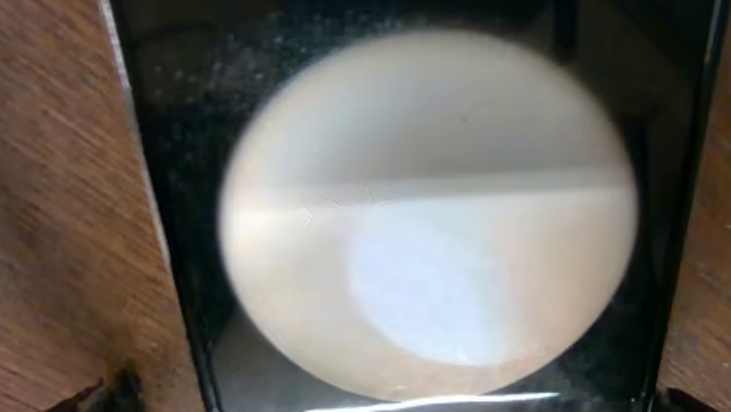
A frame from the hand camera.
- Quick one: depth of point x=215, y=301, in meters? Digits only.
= 0.086
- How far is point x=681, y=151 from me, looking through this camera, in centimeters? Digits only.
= 7.7
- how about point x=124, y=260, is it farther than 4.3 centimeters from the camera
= Yep.
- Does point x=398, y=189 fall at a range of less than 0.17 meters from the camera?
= Yep.
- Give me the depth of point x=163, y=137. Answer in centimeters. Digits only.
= 7.7
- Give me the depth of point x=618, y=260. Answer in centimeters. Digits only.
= 8.0
